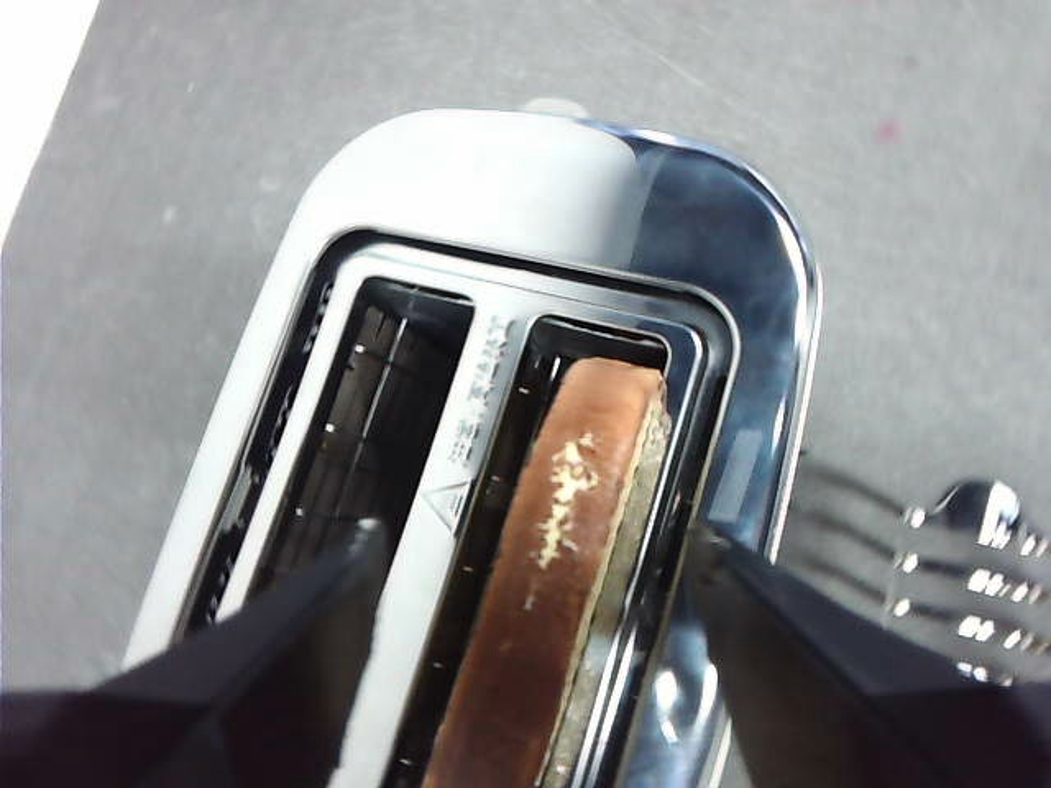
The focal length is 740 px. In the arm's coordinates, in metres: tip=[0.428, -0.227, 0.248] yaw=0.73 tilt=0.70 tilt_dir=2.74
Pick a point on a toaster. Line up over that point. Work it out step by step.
Toaster: pixel (468, 253)
Going straight down, the gripper lands at: (546, 547)
Gap right in the image ≈ -0.037 m
Gap up in the image ≈ 0.084 m
Image right, in the arm's axes = (cos(yaw), sin(yaw)) = (cos(0.73), sin(0.73)) = (0.745, 0.667)
Image up, in the arm's axes = (-sin(yaw), cos(yaw)) = (-0.667, 0.745)
Move = gap right × image right + gap up × image up = -0.037 × (0.745, 0.667) + 0.084 × (-0.667, 0.745) = (-0.084, 0.038) m
Goal = tip + move = (0.428, -0.227) + (-0.084, 0.038) = (0.344, -0.189) m
Distance to move = √((-0.084)² + 0.038²) = 0.092 m
Lined up before moving (within 0.02 m)? 0.092 ≥ 0.02, so no
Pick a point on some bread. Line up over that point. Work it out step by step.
Bread: pixel (501, 731)
Going straight down, the gripper lands at: (546, 547)
Gap right in the image ≈ -0.008 m
Gap up in the image ≈ -0.032 m
Image right, in the arm's axes = (cos(yaw), sin(yaw)) = (cos(0.73), sin(0.73)) = (0.745, 0.667)
Image up, in the arm's axes = (-sin(yaw), cos(yaw)) = (-0.667, 0.745)
Move = gap right × image right + gap up × image up = -0.008 × (0.745, 0.667) + (-0.032) × (-0.667, 0.745) = (0.015, -0.029) m
Goal = tip + move = (0.428, -0.227) + (0.015, -0.029) = (0.443, -0.256) m
Distance to move = √(0.015² + (-0.029)²) = 0.033 m
Lined up before moving (within 0.02 m)? 0.033 ≥ 0.02, so no
